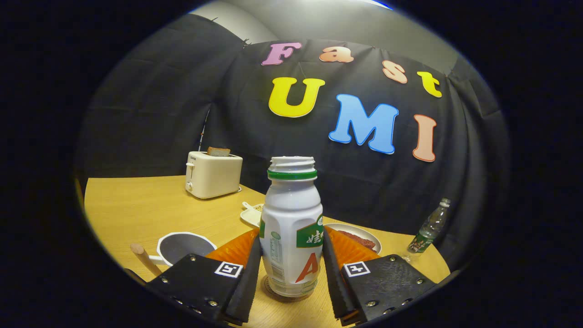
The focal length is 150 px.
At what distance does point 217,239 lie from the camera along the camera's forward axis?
0.284m

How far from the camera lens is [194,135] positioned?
104.7cm

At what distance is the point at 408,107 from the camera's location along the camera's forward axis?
1.896 feet

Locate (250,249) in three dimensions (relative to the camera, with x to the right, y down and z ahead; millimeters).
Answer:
(-34, 70, 95)

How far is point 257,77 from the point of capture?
96.3 cm

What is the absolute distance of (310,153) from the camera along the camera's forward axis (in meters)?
0.801

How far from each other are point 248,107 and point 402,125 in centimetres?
101.7

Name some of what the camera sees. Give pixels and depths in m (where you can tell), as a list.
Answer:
- bottle (291, 232): 0.098 m
- cup (184, 248): 0.130 m
- table (132, 205)
- toaster (213, 175): 0.506 m
- round coaster (282, 298)

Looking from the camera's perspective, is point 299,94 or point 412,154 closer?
point 412,154

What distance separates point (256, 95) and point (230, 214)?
0.960 m

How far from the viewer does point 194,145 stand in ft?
3.515

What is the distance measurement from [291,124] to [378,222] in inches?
31.79

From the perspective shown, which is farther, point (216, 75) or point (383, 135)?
point (216, 75)

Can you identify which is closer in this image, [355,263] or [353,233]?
[355,263]

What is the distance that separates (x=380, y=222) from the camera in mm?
660

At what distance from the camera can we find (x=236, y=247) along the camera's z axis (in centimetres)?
9.6

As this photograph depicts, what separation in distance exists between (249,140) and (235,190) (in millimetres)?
485

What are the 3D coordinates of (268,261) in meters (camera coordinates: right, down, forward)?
(-0.024, 0.094, 0.108)
